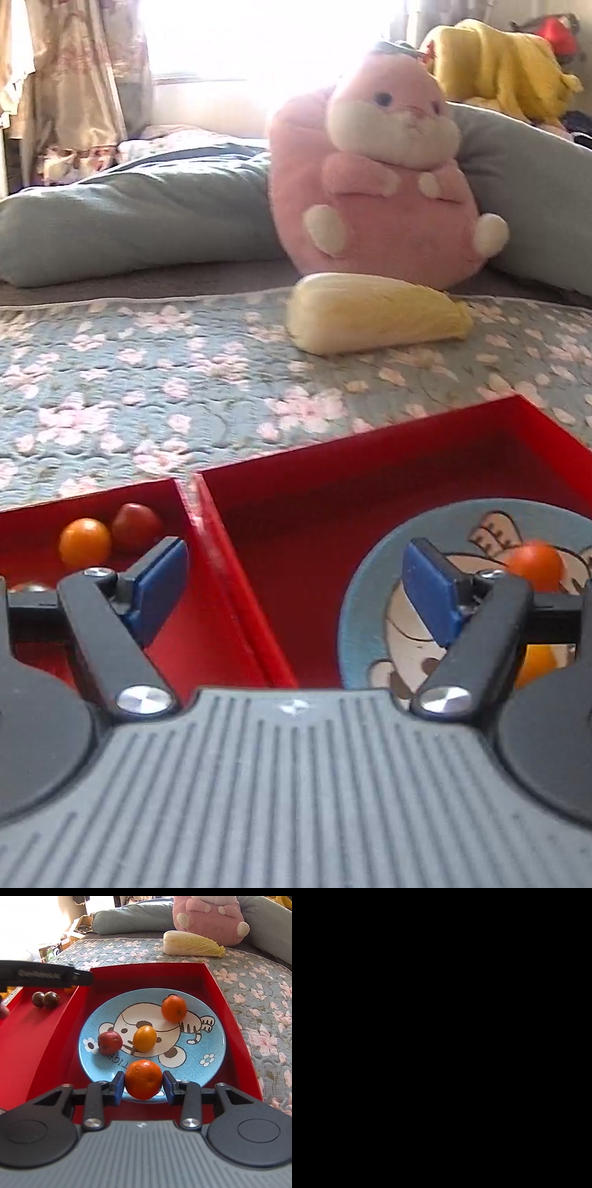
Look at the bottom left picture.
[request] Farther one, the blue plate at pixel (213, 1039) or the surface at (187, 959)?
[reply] surface at (187, 959)
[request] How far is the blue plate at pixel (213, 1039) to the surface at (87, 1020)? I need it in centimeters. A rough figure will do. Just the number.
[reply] 19
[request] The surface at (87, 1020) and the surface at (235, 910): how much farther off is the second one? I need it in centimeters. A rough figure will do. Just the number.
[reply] 18
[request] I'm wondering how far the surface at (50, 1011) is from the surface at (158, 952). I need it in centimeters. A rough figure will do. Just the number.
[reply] 38
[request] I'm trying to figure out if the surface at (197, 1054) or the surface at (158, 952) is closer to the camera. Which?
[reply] surface at (197, 1054)
